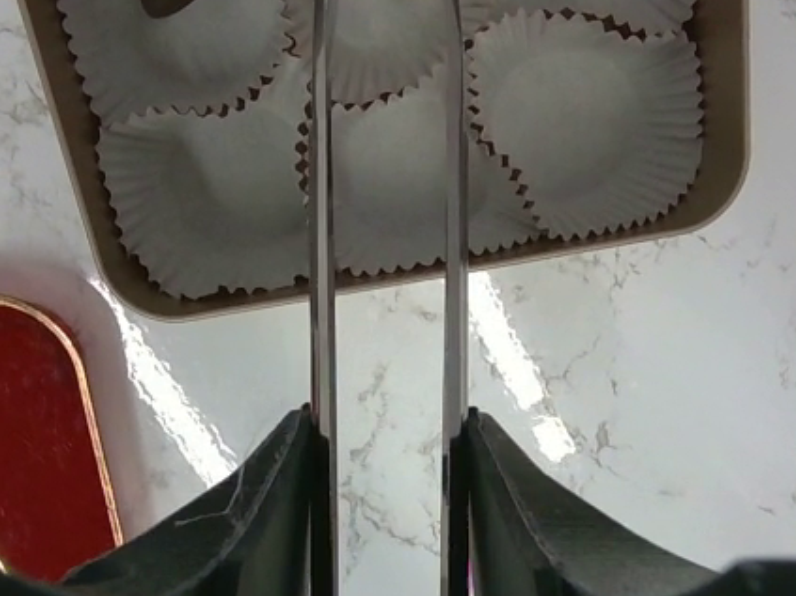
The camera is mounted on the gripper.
> To put the tan box at (717, 25) at the image centre by sliding the object itself, should it move right or left?
a) left b) right
a
> Compared with the left side of the image, does the right side show more or less of the tan box at (717, 25)?
a) more b) less
a
